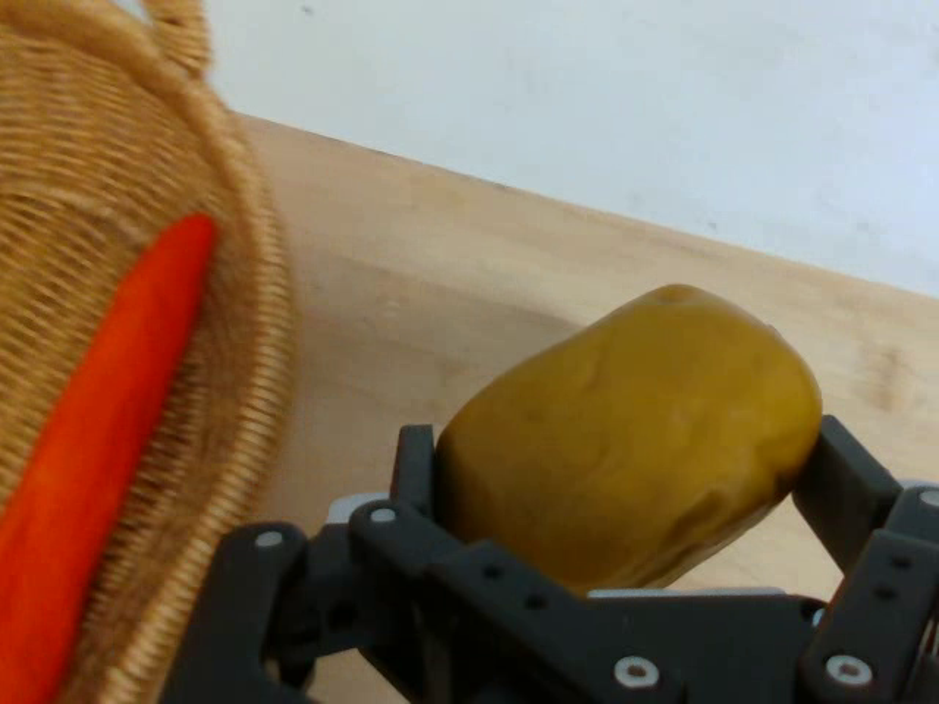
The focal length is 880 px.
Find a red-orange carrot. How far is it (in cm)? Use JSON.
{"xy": [103, 442], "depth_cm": 26.5}
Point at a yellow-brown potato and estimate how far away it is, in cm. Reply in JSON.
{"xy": [631, 431], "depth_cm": 15.8}
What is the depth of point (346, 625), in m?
0.137
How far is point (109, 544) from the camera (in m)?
0.279
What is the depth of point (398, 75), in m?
0.334
